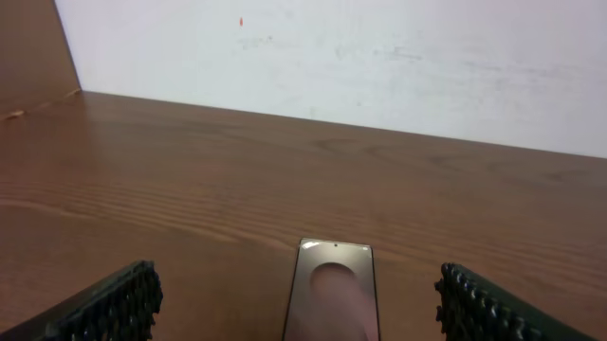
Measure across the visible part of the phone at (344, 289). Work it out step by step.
True span: about 7.8 cm
Endpoints: (291, 289), (375, 289)
Apparent span = 375 - 291 = 84 px
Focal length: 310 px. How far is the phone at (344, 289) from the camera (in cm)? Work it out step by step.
Distance = focal length * true span / apparent span = 310 * 7.8 / 84 = 28.8 cm
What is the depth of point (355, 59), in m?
0.55
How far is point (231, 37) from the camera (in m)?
0.55
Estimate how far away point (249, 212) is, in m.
0.37
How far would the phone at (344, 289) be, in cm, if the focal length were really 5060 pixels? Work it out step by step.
Distance = focal length * true span / apparent span = 5060 * 7.8 / 84 = 469.9 cm
